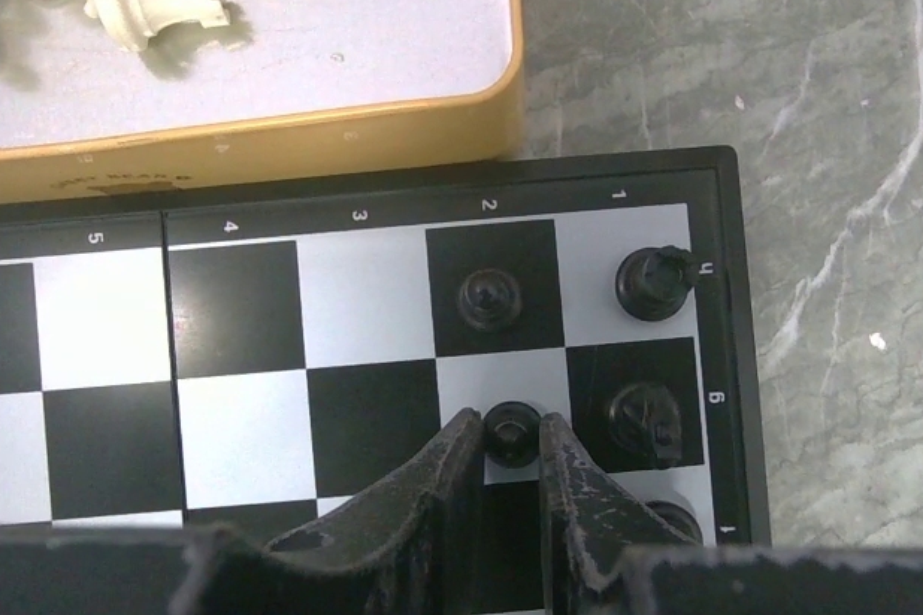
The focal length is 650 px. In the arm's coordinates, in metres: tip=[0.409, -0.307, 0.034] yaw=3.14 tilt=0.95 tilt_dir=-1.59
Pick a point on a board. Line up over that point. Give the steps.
Board: at (193, 354)
Going straight down, the gripper lands at: (511, 424)
Offset right in the image ≈ -0.078 m
Offset up in the image ≈ 0.016 m
Image right, in the arm's axes = (cos(yaw), sin(yaw)) = (cos(3.14), sin(3.14)) = (-1.000, 0.002)
Image up, in the arm's axes = (-sin(yaw), cos(yaw)) = (-0.002, -1.000)
Move = offset right × image right + offset up × image up = -0.078 × (-1.000, 0.002) + 0.016 × (-0.002, -1.000) = (0.078, -0.016) m
Target = tip + move = (0.409, -0.307) + (0.078, -0.016) = (0.487, -0.323) m
Distance to move = √(0.078² + (-0.016)²) = 0.080 m
Already lined up (within 0.02 m)? 0.080 ≥ 0.02, so no
